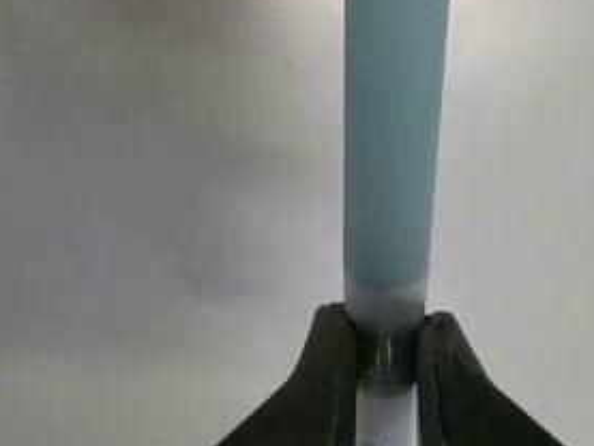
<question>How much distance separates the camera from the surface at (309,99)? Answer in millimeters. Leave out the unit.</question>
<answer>209</answer>
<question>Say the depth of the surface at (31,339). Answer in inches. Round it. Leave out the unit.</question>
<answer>9</answer>
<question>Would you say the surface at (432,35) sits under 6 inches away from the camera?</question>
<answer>Yes</answer>
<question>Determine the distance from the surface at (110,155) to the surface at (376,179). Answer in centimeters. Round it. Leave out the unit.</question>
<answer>10</answer>
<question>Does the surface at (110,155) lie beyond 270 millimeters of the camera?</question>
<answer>No</answer>
